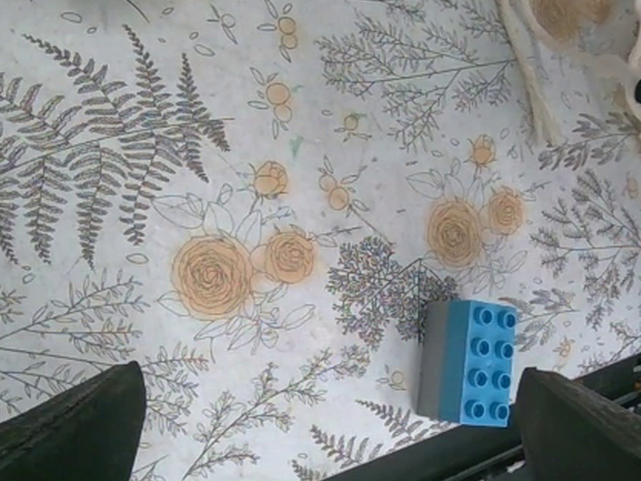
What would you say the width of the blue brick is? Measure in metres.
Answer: It measures about 0.049 meters.
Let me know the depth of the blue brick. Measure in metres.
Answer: I'd estimate 0.338 meters.
